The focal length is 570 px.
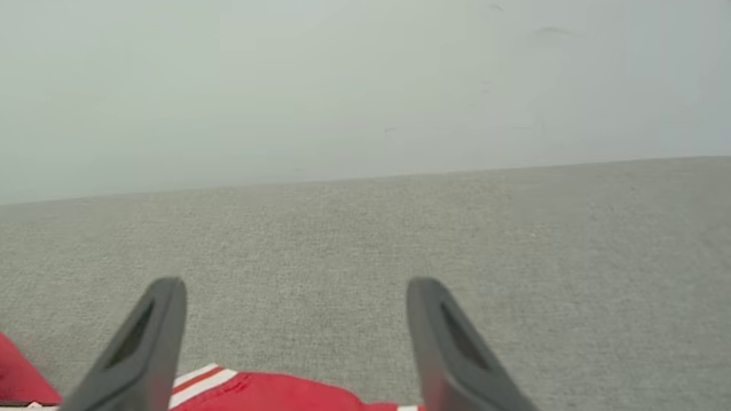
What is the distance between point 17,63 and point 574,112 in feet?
2.035

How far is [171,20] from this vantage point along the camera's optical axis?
0.590 m

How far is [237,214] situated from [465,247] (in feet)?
0.595

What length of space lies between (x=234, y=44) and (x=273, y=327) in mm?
388

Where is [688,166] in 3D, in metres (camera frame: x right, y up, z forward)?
(0.254, 0.030, 0.481)

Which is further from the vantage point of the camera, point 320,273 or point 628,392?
point 320,273

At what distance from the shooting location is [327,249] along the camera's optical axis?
383 millimetres

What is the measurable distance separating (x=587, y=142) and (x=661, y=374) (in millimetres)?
407

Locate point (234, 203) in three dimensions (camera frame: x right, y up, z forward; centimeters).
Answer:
(-11.2, 0.3, 46.8)

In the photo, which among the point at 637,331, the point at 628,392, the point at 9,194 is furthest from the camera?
the point at 9,194

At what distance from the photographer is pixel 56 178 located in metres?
0.681

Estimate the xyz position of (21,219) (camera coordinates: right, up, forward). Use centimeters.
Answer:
(-31.6, -1.0, 47.7)

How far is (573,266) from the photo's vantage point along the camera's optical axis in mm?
352

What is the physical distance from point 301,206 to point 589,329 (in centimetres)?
22.9

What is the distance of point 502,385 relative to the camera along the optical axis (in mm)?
83

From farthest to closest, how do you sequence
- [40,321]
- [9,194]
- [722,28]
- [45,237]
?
1. [9,194]
2. [722,28]
3. [45,237]
4. [40,321]

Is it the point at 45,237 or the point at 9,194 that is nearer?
the point at 45,237

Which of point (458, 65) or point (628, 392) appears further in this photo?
point (458, 65)

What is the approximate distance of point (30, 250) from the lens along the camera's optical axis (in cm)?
41.4

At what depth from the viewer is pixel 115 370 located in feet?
0.253

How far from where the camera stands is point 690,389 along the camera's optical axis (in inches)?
10.57

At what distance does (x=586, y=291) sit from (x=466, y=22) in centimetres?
34.7

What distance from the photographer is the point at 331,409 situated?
216 millimetres
